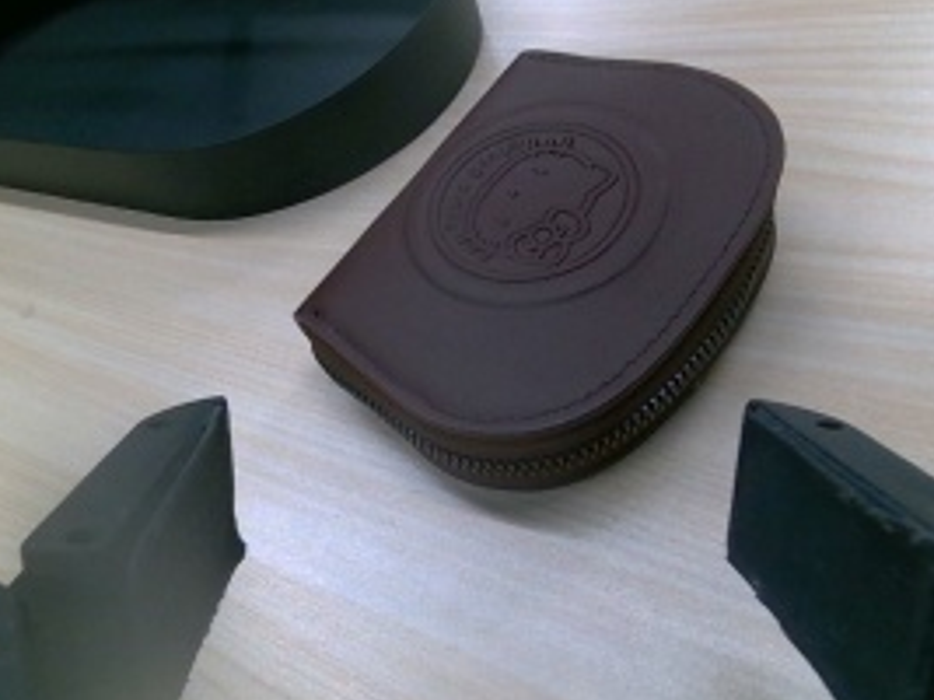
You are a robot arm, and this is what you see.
The vertical direction in the picture that takes the black oval tray at <190, 96> to the brown zip pouch at <522, 316> is down.
Left/right direction to push the brown zip pouch at <522, 316> to the black oval tray at <190, 96>: left.
the black oval tray at <190, 96> is the destination; in depth from the camera, the brown zip pouch at <522, 316> goes farther
